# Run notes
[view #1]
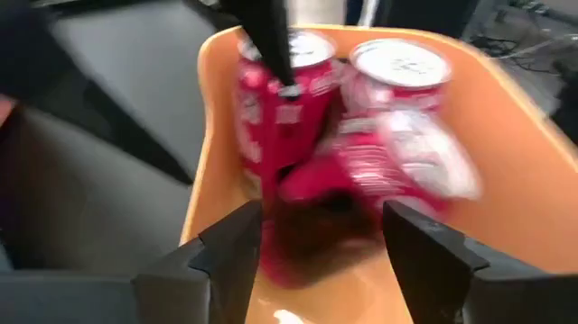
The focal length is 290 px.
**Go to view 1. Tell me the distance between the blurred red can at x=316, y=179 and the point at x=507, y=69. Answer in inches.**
95 inches

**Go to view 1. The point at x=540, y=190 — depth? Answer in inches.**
6 inches

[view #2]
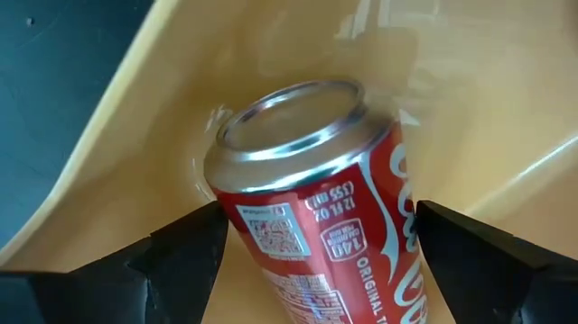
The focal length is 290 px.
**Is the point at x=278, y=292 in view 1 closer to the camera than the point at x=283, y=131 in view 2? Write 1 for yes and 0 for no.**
0

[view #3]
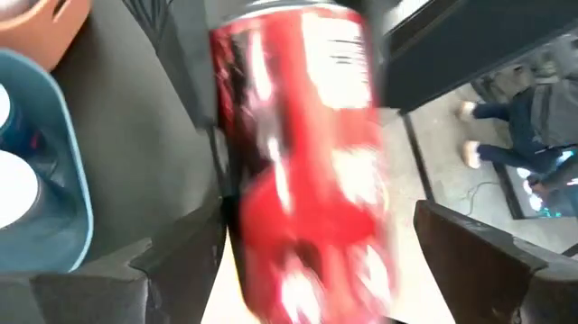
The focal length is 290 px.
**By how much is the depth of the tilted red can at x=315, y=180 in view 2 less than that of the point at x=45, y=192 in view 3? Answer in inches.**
5 inches

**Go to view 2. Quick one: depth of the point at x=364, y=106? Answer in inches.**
3 inches

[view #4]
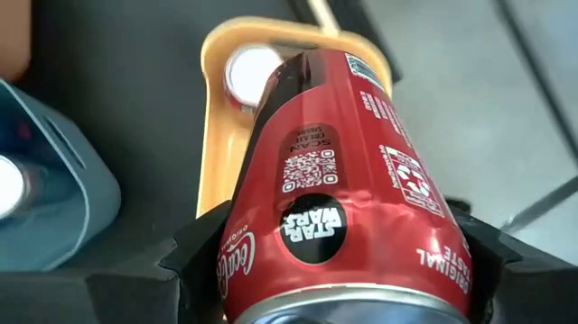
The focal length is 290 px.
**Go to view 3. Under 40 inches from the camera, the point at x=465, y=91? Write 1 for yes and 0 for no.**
0

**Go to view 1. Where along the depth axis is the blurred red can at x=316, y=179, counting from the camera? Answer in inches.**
6 inches

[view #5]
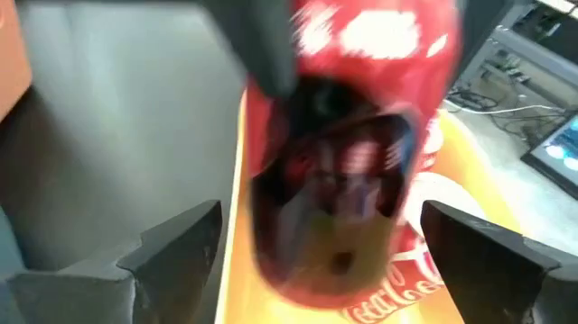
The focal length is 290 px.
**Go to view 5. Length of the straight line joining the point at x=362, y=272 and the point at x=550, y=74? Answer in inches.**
108 inches

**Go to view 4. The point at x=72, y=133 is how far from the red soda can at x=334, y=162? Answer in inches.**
14 inches

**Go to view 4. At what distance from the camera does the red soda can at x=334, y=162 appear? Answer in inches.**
3 inches

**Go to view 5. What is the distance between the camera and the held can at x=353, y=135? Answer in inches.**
3 inches

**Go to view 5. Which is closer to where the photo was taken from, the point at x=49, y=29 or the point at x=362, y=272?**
the point at x=362, y=272

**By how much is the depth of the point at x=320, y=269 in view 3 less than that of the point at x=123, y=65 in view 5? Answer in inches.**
11 inches

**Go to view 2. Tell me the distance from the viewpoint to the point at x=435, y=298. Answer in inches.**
5 inches

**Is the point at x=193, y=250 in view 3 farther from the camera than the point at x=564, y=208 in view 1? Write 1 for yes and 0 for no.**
0

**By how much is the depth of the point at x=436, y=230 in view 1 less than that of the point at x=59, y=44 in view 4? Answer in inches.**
11 inches

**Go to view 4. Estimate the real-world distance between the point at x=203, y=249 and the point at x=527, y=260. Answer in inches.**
3 inches

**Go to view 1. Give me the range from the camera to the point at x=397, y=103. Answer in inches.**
6 inches

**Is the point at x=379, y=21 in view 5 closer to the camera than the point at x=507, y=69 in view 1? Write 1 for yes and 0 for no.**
1

